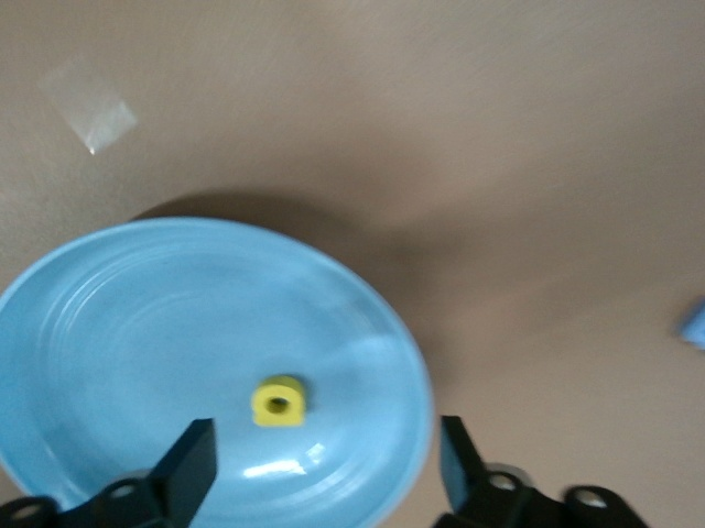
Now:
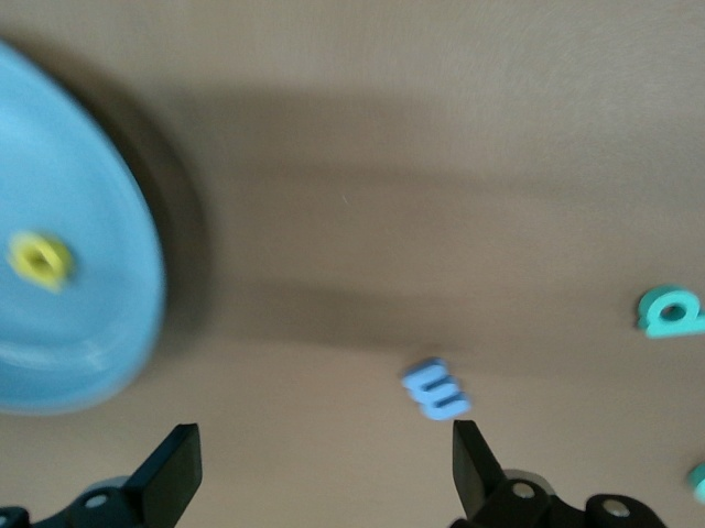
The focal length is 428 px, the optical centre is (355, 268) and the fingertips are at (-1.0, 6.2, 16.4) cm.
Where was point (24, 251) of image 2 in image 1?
[265, 403]
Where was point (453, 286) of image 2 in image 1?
out of view
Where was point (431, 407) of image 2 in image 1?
out of view
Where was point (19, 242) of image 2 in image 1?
[257, 397]
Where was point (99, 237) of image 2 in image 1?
[325, 352]
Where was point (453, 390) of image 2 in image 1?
out of view
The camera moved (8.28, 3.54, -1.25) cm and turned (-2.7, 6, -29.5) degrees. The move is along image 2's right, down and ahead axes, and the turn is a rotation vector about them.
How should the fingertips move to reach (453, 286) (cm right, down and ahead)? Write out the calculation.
Same point in image 1: out of view, so can't triangulate
Depth ≈ 21.7 cm
Right of the camera = (x − centre x) × depth / focal length = (453 − 355) × 21.7 / 428 = 5.0 cm
Down from the camera = (y − centre y) × depth / focal length = (286 − 268) × 21.7 / 428 = 0.9 cm
From the fingertips = (right, down, depth) − fingertips = (5.0, 0.9, 21.7) − (-1.0, 6.2, 16.4) = (6.0, -5.3, 5.3) cm
Between the fingers? no
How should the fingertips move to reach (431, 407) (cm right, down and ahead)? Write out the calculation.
Same point in image 1: out of view, so can't triangulate
Depth ≈ 24.1 cm
Right of the camera = (x − centre x) × depth / focal length = (431 − 355) × 24.1 / 428 = 4.3 cm
Down from the camera = (y − centre y) × depth / focal length = (407 − 268) × 24.1 / 428 = 7.8 cm
From the fingertips = (right, down, depth) − fingertips = (4.3, 7.8, 24.1) − (-1.0, 6.2, 16.4) = (5.3, 1.6, 7.7) cm
Between the fingers? no
